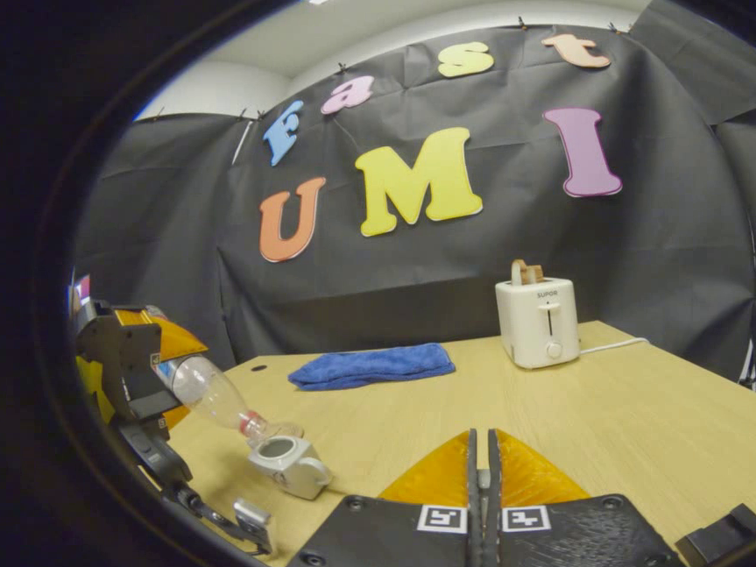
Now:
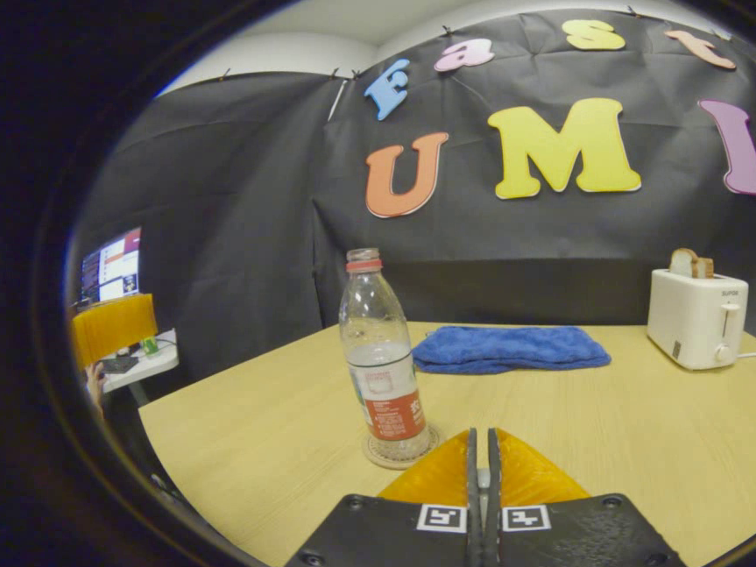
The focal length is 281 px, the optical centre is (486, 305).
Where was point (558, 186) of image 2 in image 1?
[411, 219]
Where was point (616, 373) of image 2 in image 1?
[457, 379]
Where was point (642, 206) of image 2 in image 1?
[484, 226]
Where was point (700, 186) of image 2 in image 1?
[538, 198]
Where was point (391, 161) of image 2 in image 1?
[279, 207]
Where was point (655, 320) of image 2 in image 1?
[503, 328]
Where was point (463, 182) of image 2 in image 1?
[336, 223]
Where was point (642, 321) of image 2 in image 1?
[498, 330]
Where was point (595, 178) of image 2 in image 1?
[441, 207]
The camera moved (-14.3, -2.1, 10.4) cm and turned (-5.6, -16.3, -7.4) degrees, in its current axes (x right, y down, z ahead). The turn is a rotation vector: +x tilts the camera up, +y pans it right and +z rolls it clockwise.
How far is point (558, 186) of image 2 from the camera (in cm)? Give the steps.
Match in image 1: (411, 219)
Lens distortion: too large to triangulate
Estimated depth ≈ 64.1 cm
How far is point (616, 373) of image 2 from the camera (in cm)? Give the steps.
Match in image 1: (457, 379)
Lens distortion: too large to triangulate
Estimated depth ≈ 42.6 cm
